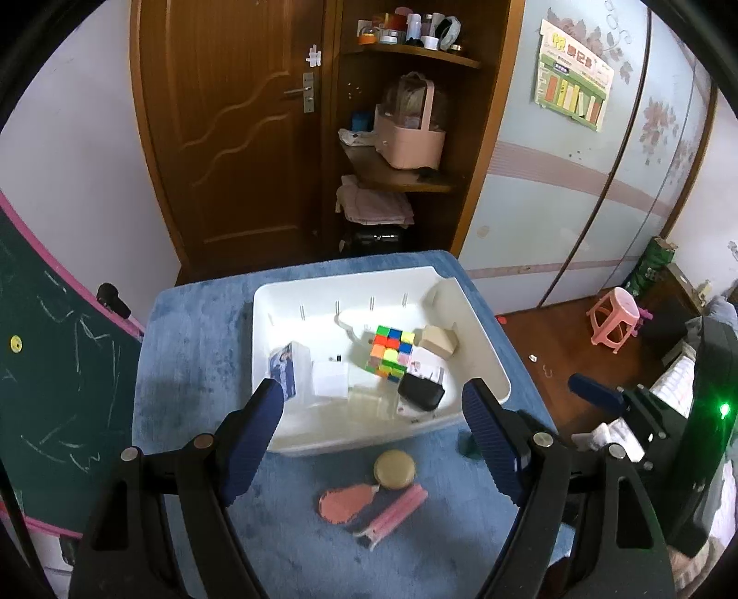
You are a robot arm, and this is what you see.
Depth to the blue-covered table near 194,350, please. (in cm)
~40.4 centimetres.
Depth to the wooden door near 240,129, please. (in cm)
~95.3 centimetres.
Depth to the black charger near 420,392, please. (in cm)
~34.8 centimetres.
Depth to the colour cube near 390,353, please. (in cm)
~37.6 centimetres.
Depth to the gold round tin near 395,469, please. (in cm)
~30.9 centimetres.
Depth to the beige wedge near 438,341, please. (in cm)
~43.1 centimetres.
